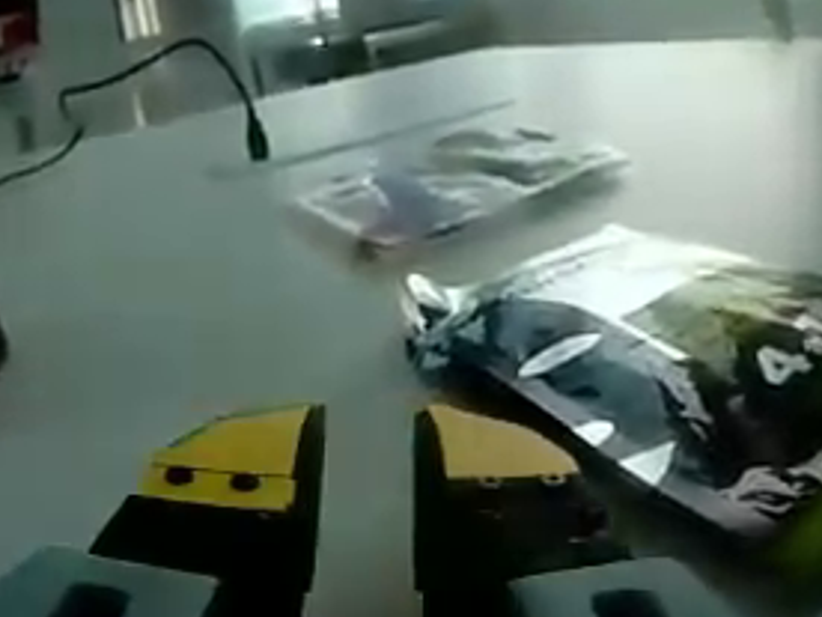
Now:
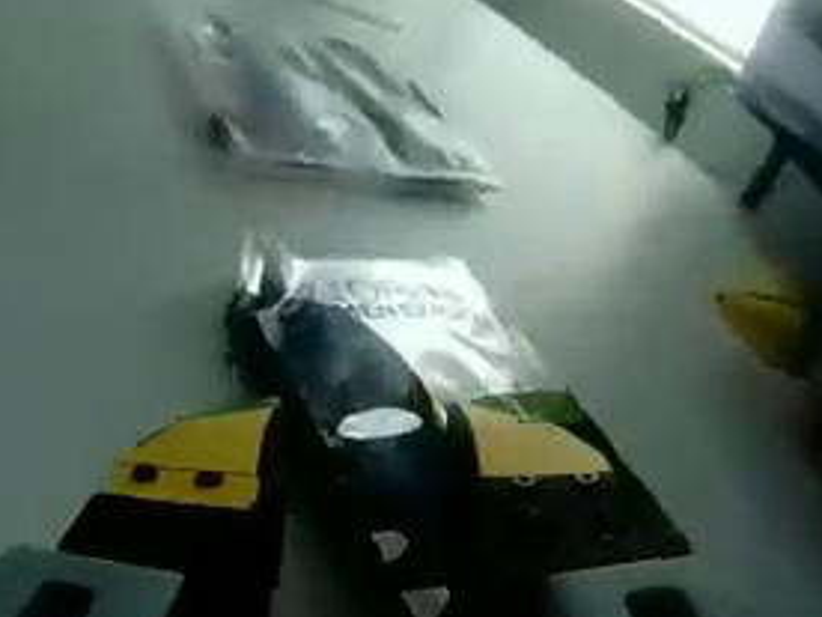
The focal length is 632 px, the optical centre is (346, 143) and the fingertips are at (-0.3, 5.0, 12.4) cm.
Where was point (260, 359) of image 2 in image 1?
[440, 362]
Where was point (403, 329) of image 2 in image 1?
[565, 286]
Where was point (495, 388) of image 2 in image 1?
[669, 286]
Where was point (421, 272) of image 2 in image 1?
[575, 246]
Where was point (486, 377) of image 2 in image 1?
[657, 282]
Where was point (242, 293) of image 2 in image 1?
[415, 330]
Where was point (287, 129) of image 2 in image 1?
[421, 215]
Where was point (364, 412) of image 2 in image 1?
[542, 353]
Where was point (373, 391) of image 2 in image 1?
[547, 336]
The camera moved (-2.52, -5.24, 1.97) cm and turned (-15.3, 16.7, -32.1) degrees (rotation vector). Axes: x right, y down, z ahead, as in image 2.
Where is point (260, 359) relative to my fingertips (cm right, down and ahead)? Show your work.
Same point in image 1: (440, 362)
Lens distortion: small
With the camera's turn undone = (440, 362) rotated by (15.3, -16.7, 32.1) degrees = (181, 161)
Parallax in y = 161 - 359 = -198 px
Pixels from centre = 161 - 143 = 18 px
Depth = (focal length * move down - pixels from centre * move ahead) / parallax = (632 * (-5.24) - 18 * 1.97) / (-198) = (-3311.68 - 35.46) / (-198) = -3347.14 / (-198) = 16.9 cm
Right of the camera ≈ -2.4 cm
Down from the camera ≈ 6.1 cm
From the fingertips = (right, down, depth) - fingertips = (-2.4, 6.1, 16.9) - (-0.3, 5.0, 12.4) = (-2.1, 1.1, 4.5) cm
Between the fingers? no
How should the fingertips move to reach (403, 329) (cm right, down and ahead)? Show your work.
Same point in image 1: (565, 286)
Lens distortion: small
With the camera's turn undone = (565, 286) rotated by (15.3, -16.7, 32.1) degrees = (321, 158)
Parallax in y = 158 - 329 = -171 px
Pixels from centre = 158 - 143 = 15 px
Depth = (focal length * move down - pixels from centre * move ahead) / parallax = (632 * (-5.24) - 15 * 1.97) / (-171) = (-3311.68 - 29.55) / (-171) = -3341.23 / (-171) = 19.5 cm
Right of the camera ≈ 1.8 cm
Down from the camera ≈ 5.9 cm
From the fingertips = (right, down, depth) - fingertips = (1.8, 5.9, 19.5) - (-0.3, 5.0, 12.4) = (2.1, 0.9, 7.1) cm
Between the fingers? no
